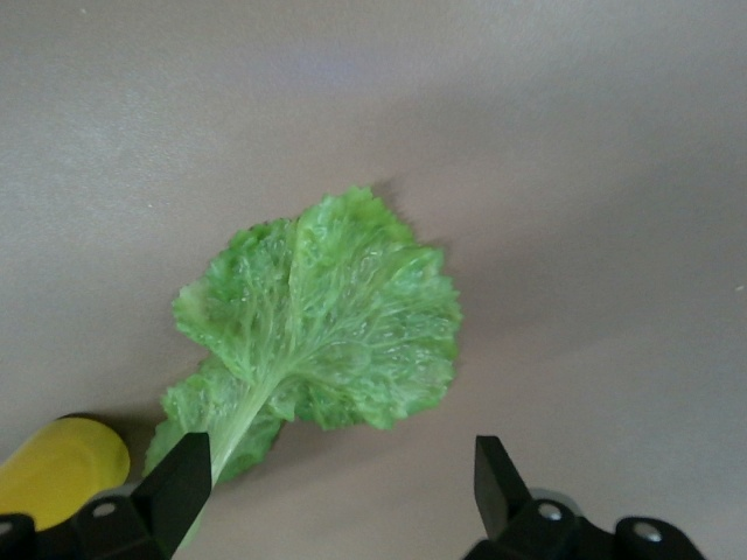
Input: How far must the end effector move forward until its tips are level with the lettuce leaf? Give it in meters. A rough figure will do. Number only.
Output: 0.03
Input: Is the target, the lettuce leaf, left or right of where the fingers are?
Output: left
